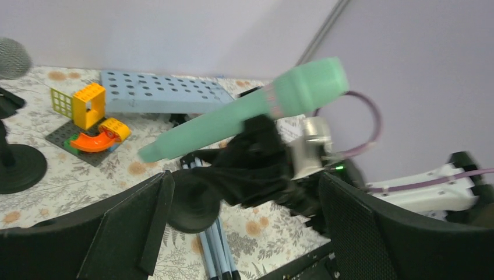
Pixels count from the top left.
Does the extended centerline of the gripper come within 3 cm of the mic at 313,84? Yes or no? no
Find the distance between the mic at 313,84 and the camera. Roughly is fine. ~23 cm
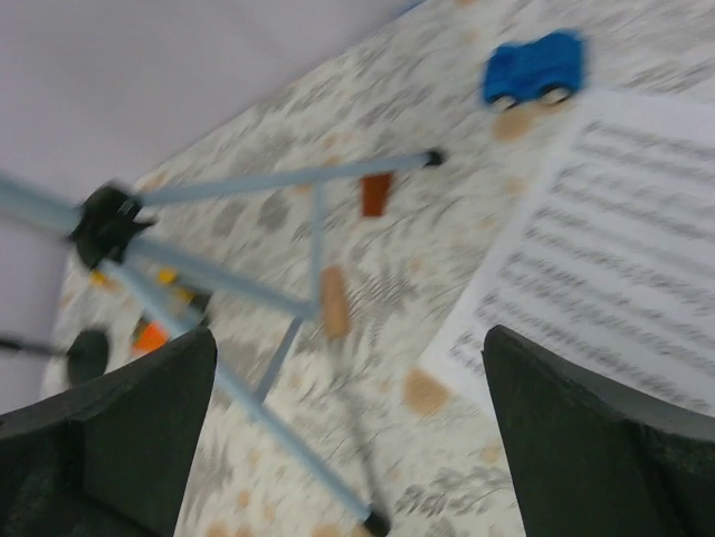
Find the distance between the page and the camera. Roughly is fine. ~36 cm
